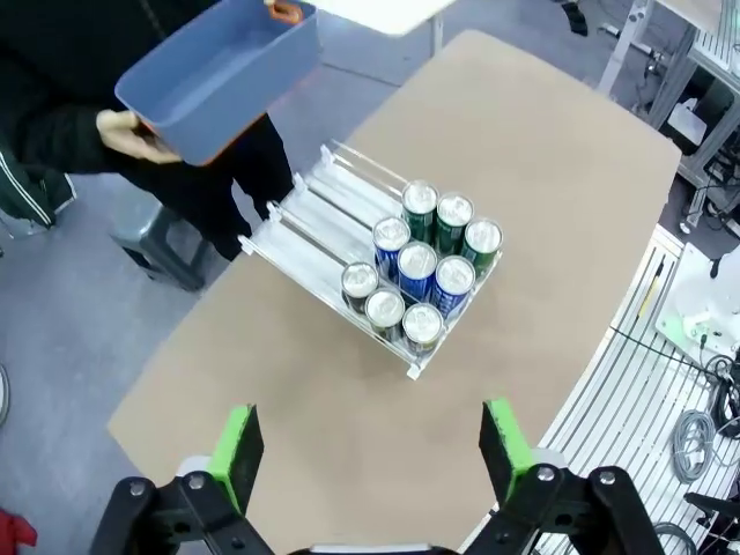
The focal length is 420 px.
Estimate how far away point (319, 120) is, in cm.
198.9
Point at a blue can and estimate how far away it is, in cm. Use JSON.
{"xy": [391, 234], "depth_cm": 55.6}
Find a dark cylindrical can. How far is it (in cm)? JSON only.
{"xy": [417, 257], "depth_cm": 54.0}
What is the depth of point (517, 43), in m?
2.047
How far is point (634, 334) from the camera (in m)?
0.743
